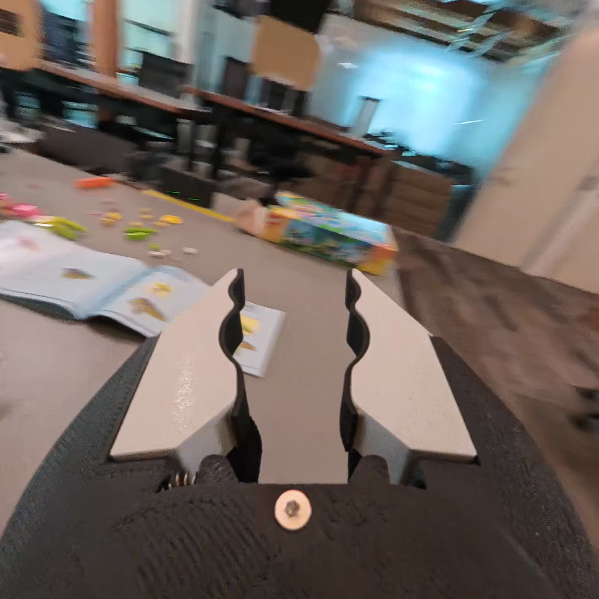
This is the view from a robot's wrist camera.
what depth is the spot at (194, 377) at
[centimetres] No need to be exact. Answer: Somewhere near 8 centimetres.
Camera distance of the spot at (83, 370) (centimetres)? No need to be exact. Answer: It's 26 centimetres away.
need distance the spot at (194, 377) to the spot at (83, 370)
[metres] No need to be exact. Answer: ~0.24 metres
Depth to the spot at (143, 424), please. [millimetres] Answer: Somewhere near 67 millimetres.
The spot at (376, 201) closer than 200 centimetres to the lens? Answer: nope
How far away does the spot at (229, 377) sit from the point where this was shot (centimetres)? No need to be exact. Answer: Somewhere near 8 centimetres.
